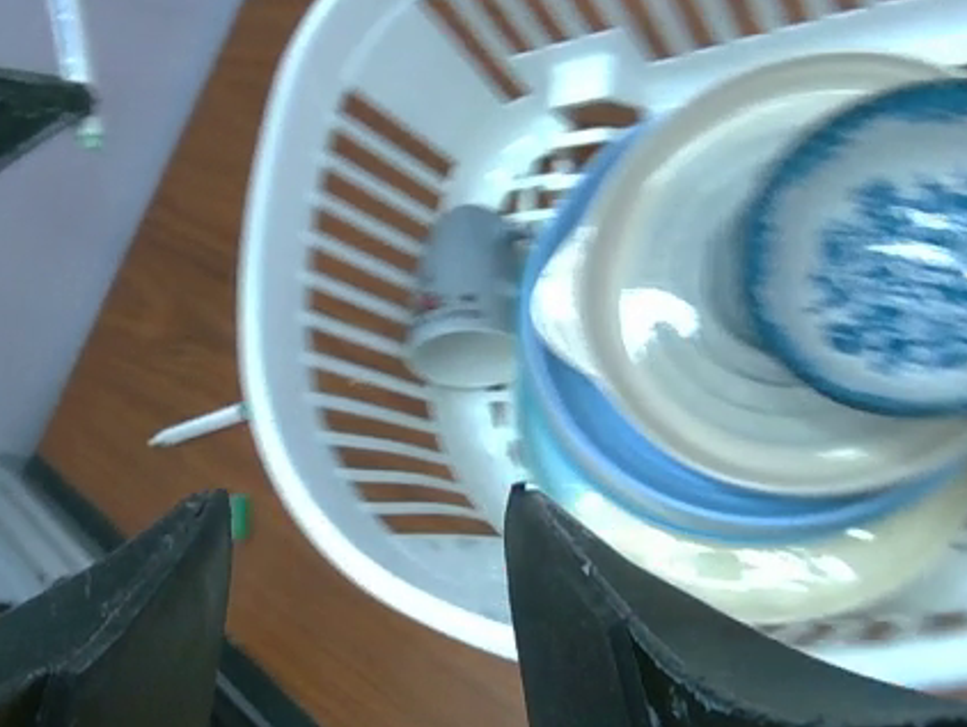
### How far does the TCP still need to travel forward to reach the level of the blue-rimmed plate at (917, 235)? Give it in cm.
19 cm

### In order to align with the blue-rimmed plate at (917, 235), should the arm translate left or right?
Right

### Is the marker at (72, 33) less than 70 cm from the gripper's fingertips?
Yes

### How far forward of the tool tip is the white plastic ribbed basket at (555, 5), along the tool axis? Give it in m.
0.35 m

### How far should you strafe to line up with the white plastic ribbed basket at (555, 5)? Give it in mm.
Right: 92 mm

